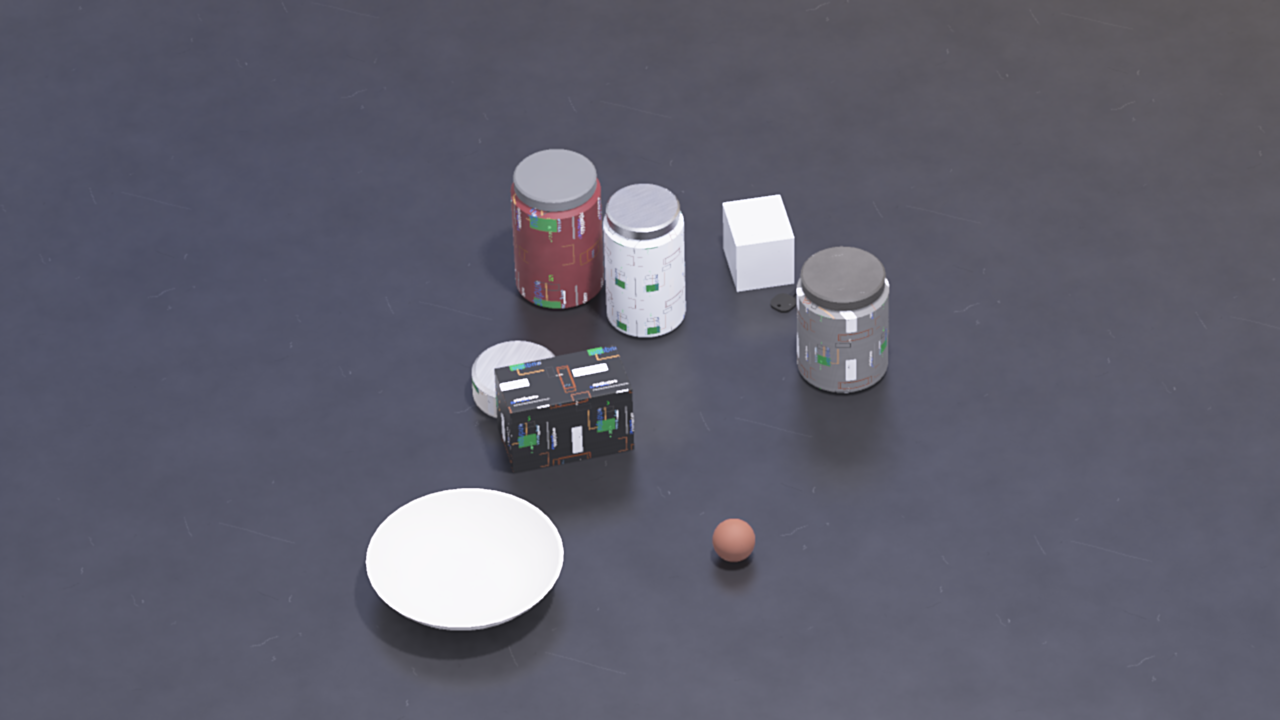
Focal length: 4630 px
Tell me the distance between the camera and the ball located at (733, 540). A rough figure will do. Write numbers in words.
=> fourteen feet
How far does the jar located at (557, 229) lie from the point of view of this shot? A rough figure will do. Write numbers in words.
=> fifteen feet
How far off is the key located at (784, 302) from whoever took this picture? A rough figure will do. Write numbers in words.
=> fifteen feet
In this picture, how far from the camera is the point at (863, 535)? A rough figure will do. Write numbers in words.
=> fourteen feet
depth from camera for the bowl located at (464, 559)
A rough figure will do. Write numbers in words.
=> fourteen feet
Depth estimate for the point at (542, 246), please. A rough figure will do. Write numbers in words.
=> fifteen feet
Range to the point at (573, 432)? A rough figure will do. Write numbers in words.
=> fourteen feet
